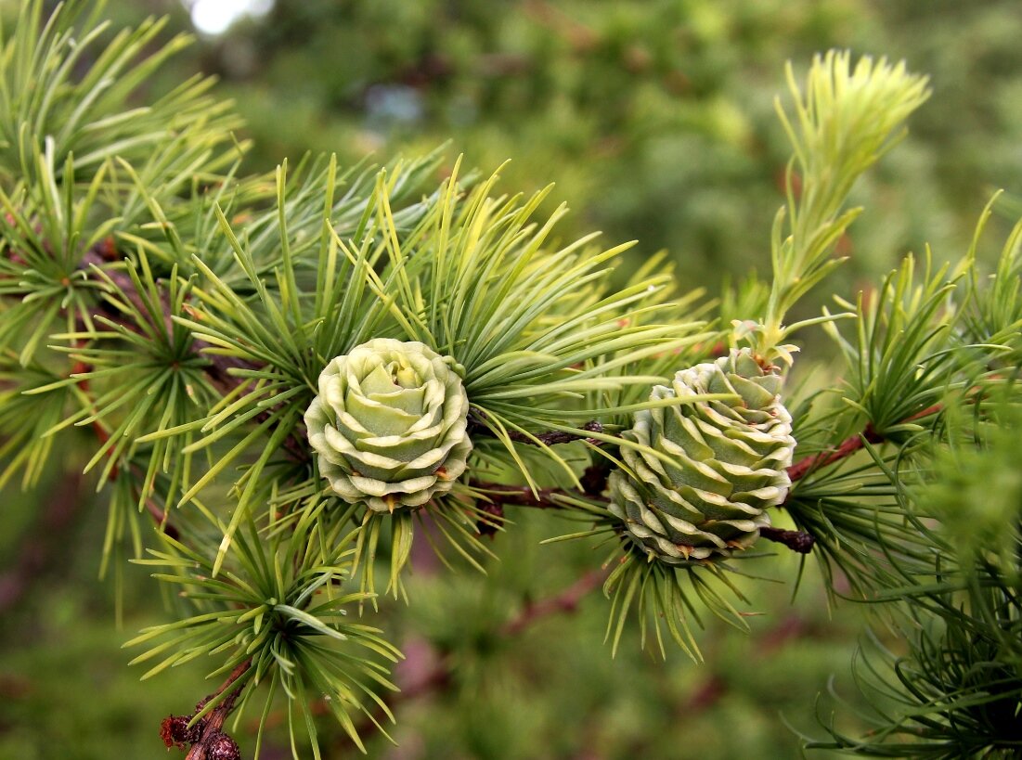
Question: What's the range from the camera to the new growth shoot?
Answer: 5.7 inches

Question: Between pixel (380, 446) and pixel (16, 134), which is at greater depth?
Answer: pixel (16, 134)

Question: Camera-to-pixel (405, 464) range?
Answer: 5.0 inches

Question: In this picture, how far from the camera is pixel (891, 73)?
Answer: 5.8 inches

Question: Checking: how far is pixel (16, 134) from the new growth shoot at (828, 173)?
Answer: 5.0 inches

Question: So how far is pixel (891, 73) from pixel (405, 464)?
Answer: 3.4 inches

